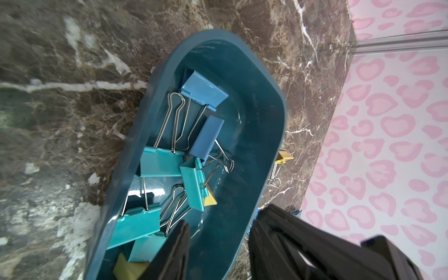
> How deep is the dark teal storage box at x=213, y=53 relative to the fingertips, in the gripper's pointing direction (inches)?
approx. 3.3 in
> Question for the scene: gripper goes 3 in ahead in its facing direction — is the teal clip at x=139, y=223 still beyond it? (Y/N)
N
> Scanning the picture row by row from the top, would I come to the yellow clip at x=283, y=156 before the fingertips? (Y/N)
Y
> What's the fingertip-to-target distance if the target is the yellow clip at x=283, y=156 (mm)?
approx. 265 mm
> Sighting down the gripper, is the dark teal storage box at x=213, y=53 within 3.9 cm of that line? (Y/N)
N
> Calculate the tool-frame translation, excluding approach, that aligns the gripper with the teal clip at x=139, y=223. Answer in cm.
left by 7.8 cm and down by 4.9 cm
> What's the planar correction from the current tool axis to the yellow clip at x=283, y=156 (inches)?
right by 5.3 in and down by 3.4 in
